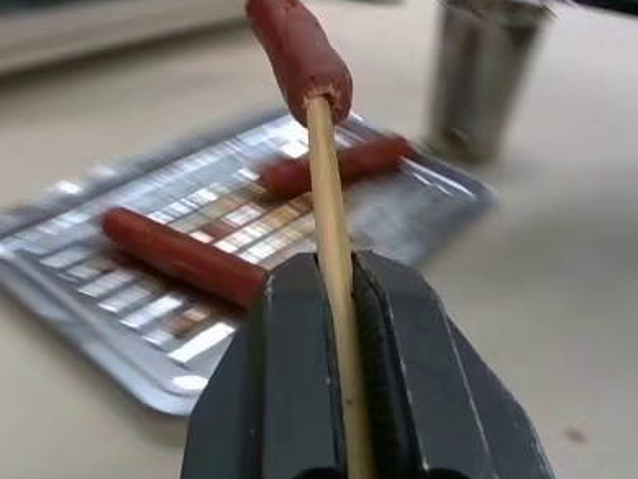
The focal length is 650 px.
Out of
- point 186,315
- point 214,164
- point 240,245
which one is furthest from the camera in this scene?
point 214,164

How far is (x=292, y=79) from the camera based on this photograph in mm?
146

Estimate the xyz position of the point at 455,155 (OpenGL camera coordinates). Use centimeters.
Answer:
(8.2, 5.1, -39.6)

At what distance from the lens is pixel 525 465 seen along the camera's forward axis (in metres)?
0.062

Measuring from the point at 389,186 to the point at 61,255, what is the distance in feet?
0.560

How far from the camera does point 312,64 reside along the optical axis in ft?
0.477

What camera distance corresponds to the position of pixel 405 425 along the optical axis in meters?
0.062

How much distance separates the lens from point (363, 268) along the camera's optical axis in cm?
8.9

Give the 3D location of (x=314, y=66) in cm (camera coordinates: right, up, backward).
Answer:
(-0.1, 3.9, -14.5)

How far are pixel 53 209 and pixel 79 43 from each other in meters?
0.187

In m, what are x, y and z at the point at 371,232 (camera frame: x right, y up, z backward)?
(0.024, 0.003, -0.307)

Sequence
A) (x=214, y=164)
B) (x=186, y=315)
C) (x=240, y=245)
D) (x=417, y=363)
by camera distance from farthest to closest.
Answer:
(x=214, y=164), (x=240, y=245), (x=186, y=315), (x=417, y=363)

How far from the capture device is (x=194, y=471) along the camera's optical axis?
2.39 inches

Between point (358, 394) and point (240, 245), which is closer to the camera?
point (358, 394)

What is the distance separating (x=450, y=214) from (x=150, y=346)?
0.175m

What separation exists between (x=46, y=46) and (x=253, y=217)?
0.216 m

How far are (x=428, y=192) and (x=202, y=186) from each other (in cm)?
12.0

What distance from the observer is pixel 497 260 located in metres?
0.301

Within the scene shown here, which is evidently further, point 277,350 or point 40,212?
point 40,212

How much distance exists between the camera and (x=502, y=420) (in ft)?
0.216

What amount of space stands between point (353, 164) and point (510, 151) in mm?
129

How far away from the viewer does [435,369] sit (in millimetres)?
67

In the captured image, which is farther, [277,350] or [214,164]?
[214,164]
